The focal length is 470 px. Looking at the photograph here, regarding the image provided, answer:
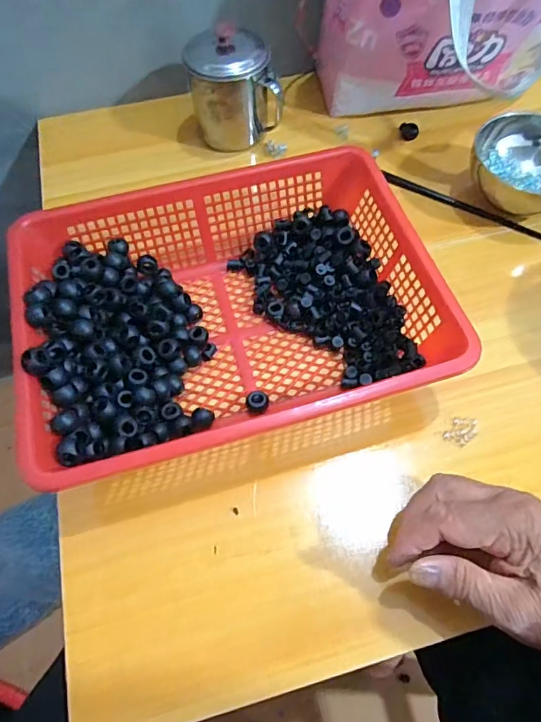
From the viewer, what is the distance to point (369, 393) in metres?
0.34

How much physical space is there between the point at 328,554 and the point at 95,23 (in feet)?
1.84

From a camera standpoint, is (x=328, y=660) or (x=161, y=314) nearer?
(x=328, y=660)

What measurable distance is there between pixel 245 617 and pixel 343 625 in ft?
0.20

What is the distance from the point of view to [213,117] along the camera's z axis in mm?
476

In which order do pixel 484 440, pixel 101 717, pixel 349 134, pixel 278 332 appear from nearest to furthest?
pixel 101 717
pixel 484 440
pixel 278 332
pixel 349 134

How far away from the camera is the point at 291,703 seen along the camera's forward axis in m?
0.69

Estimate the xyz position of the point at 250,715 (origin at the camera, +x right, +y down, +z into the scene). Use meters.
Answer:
(-0.029, 0.507, 0.674)

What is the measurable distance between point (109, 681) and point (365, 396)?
241 millimetres

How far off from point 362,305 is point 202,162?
26.3 cm

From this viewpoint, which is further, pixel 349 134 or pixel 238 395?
pixel 349 134

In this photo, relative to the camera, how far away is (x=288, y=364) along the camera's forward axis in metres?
0.39

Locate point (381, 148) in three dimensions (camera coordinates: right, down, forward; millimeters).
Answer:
(121, -231, 512)

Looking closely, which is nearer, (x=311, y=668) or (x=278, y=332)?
(x=311, y=668)

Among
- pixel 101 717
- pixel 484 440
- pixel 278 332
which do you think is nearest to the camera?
pixel 101 717

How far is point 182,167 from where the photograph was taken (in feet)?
1.69

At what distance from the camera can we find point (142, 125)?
0.54m

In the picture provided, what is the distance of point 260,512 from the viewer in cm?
33.5

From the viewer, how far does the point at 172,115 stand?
53.9 centimetres

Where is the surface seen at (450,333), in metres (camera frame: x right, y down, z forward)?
(0.125, -0.019, 0.327)

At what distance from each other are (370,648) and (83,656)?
17.8 cm

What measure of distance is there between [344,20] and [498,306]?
1.012 ft

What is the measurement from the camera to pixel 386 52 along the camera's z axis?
1.511ft
